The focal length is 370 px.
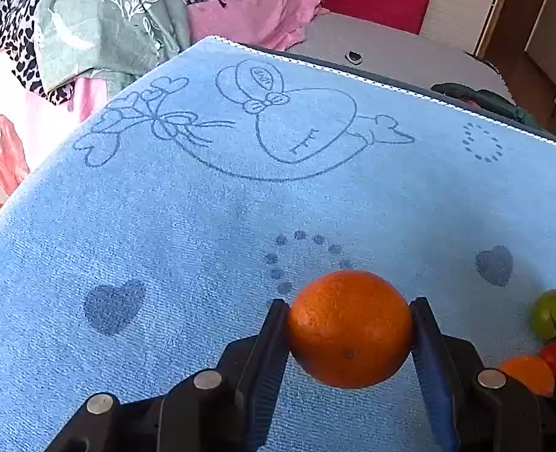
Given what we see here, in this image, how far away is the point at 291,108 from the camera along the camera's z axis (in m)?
0.31

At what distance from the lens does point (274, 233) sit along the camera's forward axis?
0.730ft

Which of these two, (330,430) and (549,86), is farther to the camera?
(549,86)

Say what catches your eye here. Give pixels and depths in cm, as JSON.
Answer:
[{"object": "grey bed", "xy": [384, 50], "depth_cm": 152.7}, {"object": "large orange", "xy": [351, 329], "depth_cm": 10.0}, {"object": "blue towel", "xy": [233, 207], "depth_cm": 23.1}]

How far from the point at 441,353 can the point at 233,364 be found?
52mm

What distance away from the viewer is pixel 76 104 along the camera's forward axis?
0.70 m

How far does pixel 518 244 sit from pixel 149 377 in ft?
0.84

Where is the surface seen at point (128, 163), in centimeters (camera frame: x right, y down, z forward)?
(-10.7, -4.2, 24.7)

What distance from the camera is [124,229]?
21.0 centimetres

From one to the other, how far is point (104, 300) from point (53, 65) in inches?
27.97

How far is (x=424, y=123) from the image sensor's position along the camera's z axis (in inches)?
13.23

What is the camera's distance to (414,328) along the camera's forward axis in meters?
0.10

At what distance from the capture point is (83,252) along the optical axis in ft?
0.64

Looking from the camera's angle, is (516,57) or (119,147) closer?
(119,147)

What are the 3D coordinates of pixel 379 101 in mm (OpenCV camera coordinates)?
(99, -127, 353)

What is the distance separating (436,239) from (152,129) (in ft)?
0.74

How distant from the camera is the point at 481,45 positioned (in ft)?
8.68
